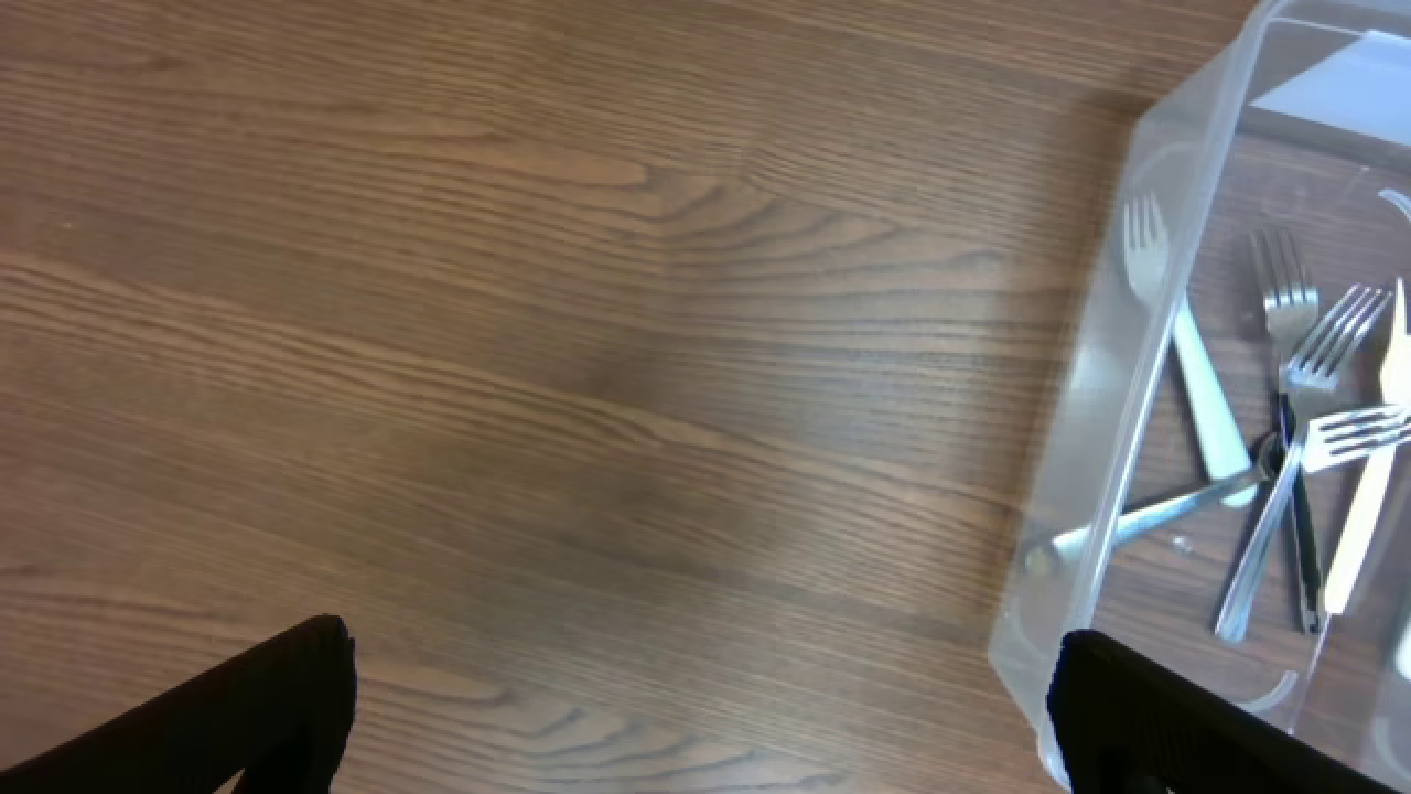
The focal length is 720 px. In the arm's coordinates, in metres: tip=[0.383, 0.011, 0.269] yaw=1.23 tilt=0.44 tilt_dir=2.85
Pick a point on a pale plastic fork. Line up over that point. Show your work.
Pale plastic fork: at (1226, 462)
Going straight down, the gripper lands at: (717, 455)
Gap right in the picture ≈ 0.257 m
Gap up in the picture ≈ 0.000 m
Picture right, in the arm's axes = (cos(yaw), sin(yaw)) = (cos(1.23), sin(1.23)) = (0.334, 0.942)
Picture up, in the arm's axes = (-sin(yaw), cos(yaw)) = (-0.942, 0.334)
Move = gap right × picture right + gap up × picture up = 0.257 × (0.334, 0.942) + 0.000 × (-0.942, 0.334) = (0.086, 0.242) m
Target = tip + move = (0.383, 0.011) + (0.086, 0.242) = (0.469, 0.253) m
Length of the move = √(0.086² + 0.242²) = 0.257 m
Lined up already (within 0.02 m)? 0.257 ≥ 0.02, so no
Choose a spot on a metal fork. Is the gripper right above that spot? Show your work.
Metal fork: at (1310, 376)
Going straight down, the gripper lands at: (717, 455)
Gap right in the picture ≈ 0.301 m
Gap up in the picture ≈ 0.044 m
Picture right, in the arm's axes = (cos(yaw), sin(yaw)) = (cos(1.23), sin(1.23)) = (0.334, 0.942)
Picture up, in the arm's axes = (-sin(yaw), cos(yaw)) = (-0.942, 0.334)
Move = gap right × picture right + gap up × picture up = 0.301 × (0.334, 0.942) + 0.044 × (-0.942, 0.334) = (0.059, 0.298) m
Target = tip + move = (0.383, 0.011) + (0.059, 0.298) = (0.442, 0.309) m
Length of the move = √(0.059² + 0.298²) = 0.304 m
Lined up (within 0.02 m)? 0.304 ≥ 0.02, so no
